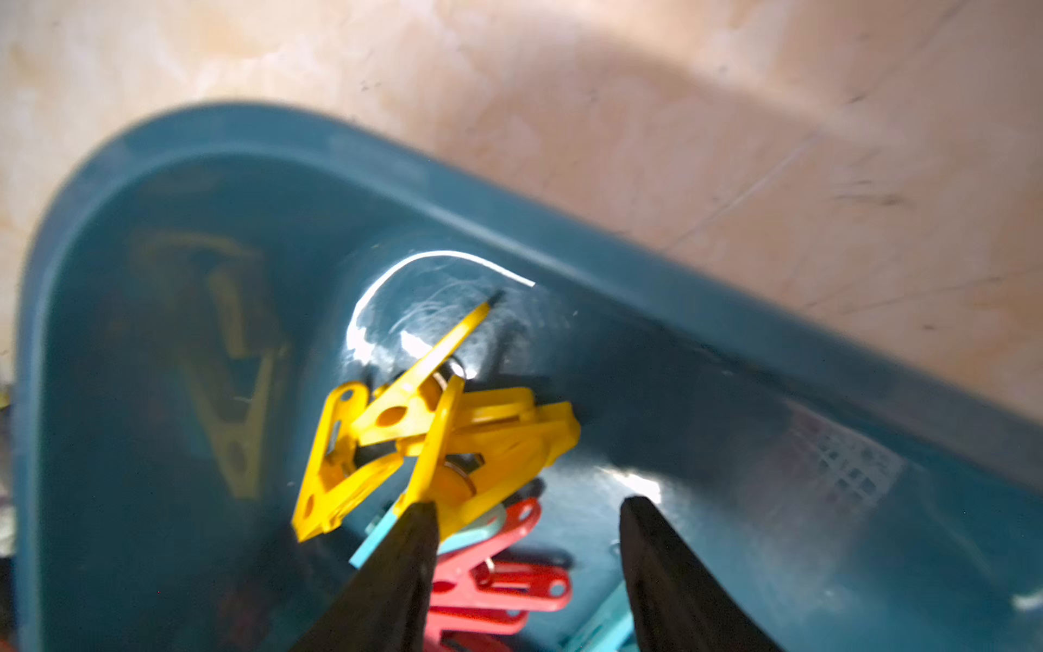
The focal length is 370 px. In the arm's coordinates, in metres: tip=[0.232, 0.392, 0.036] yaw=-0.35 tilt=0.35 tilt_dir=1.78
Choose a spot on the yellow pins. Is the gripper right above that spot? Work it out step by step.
Yellow pins: at (428, 445)
Going straight down, the gripper lands at: (538, 481)
Gap right in the image ≈ -0.025 m
Gap up in the image ≈ 0.021 m
Image right, in the arm's axes = (cos(yaw), sin(yaw)) = (cos(-0.35), sin(-0.35)) = (0.939, -0.343)
Image up, in the arm's axes = (-sin(yaw), cos(yaw)) = (0.343, 0.939)
Move = gap right × image right + gap up × image up = -0.025 × (0.939, -0.343) + 0.021 × (0.343, 0.939) = (-0.016, 0.028) m
Target = tip + move = (0.232, 0.392) + (-0.016, 0.028) = (0.216, 0.420) m
Distance to move = √((-0.016)² + 0.028²) = 0.032 m
Lined up (within 0.02 m)? 0.032 ≥ 0.02, so no
